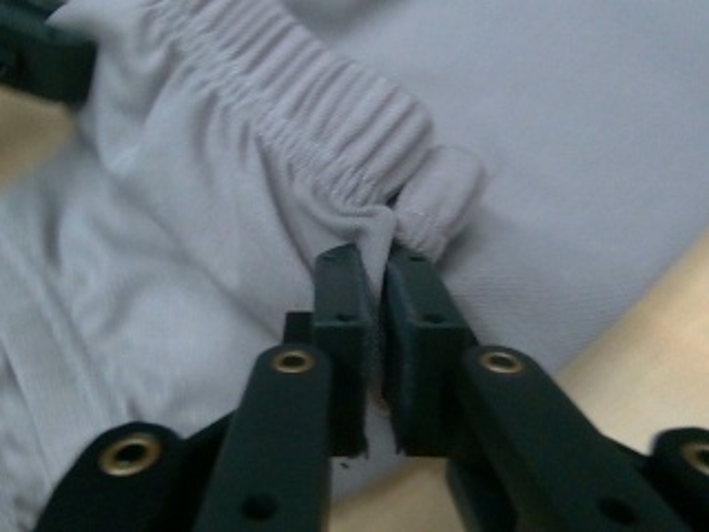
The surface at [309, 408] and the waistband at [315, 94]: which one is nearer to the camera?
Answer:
the surface at [309, 408]
